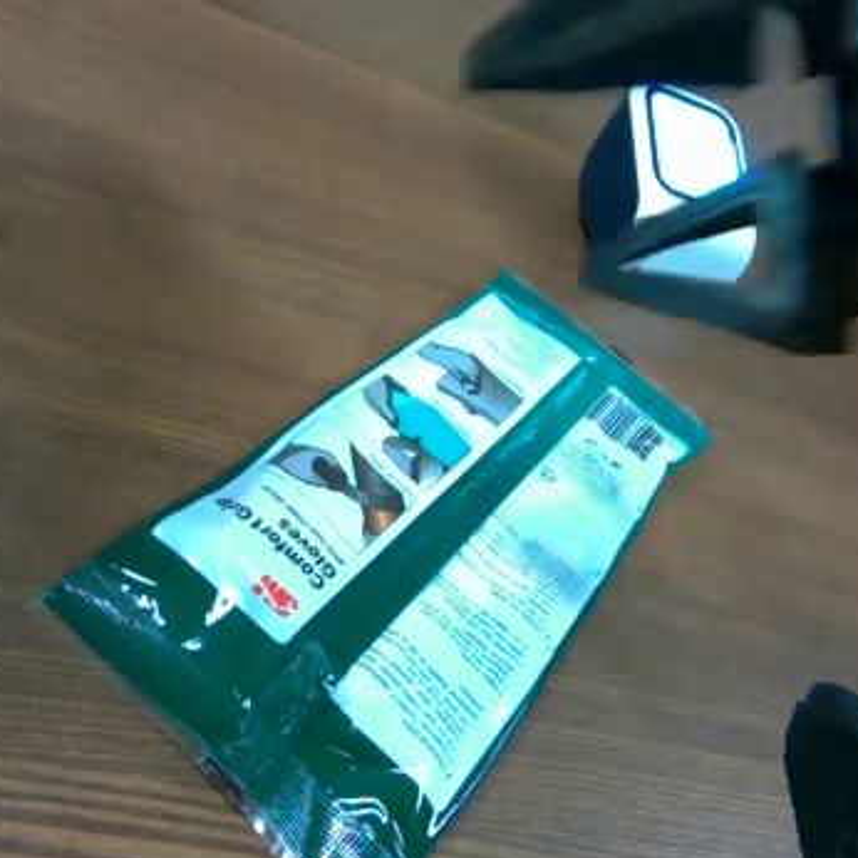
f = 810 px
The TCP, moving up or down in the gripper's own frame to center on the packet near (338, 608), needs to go 9 centimetres down.
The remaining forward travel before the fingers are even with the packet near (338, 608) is 15 centimetres.
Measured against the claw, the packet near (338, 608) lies left.
